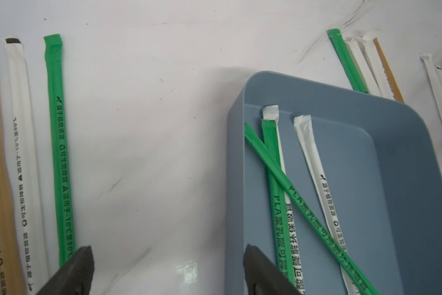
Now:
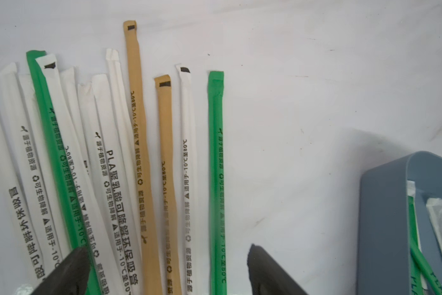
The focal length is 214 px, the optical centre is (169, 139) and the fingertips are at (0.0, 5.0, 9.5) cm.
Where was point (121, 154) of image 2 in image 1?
out of view
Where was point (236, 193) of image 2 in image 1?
[86, 161]
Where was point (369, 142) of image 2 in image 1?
[236, 77]
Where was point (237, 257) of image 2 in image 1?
[93, 226]
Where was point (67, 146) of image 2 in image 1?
out of view
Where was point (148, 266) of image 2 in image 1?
out of view
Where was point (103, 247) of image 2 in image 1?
out of view
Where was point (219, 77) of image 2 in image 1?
[56, 41]
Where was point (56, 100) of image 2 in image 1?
out of view
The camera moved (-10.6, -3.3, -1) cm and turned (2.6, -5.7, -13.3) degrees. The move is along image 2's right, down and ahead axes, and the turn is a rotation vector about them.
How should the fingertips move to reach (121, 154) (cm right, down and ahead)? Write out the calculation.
Match in image 1: out of view, so can't triangulate
Estimated depth: about 17.0 cm
Right of the camera = (x - centre x) * depth / focal length = (121 - 169) * 17.0 / 214 = -3.8 cm
Down from the camera = (y - centre y) * depth / focal length = (154 - 139) * 17.0 / 214 = 1.2 cm
Offset = (right, down, depth) - fingertips = (-3.8, 1.2, 17.0) - (0.0, 5.0, 9.5) = (-3.8, -3.8, 7.5) cm
Between the fingers? no
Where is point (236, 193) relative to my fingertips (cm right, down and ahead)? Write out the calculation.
Match in image 1: (86, 161)
Lens distortion: small
Corrected for the turn = (86, 161) rotated by (-2.6, 5.7, 13.3) degrees = (105, 153)
Disparity in x = 105 - 236 = -131 px
Pixels from centre = 105 - 169 = -64 px
Depth = (focal length * move right - pixels from centre * move ahead) / disparity = (214 * (-10.6) - (-64) * (-1)) / (-131) = (-2268.4 - 64) / (-131) = -2332.4 / (-131) = 17.8 cm
Right of the camera: about 5.5 cm
Down from the camera: about 4.2 cm
Offset = (right, down, depth) - fingertips = (5.5, 4.2, 17.8) - (0.0, 5.0, 9.5) = (5.5, -0.8, 8.3) cm
Between the fingers? no
